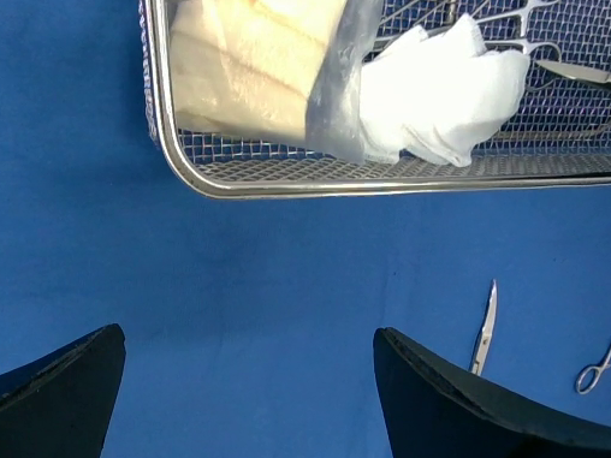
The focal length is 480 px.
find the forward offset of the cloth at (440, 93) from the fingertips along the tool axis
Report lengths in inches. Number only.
5.9
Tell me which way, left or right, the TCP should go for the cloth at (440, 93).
right
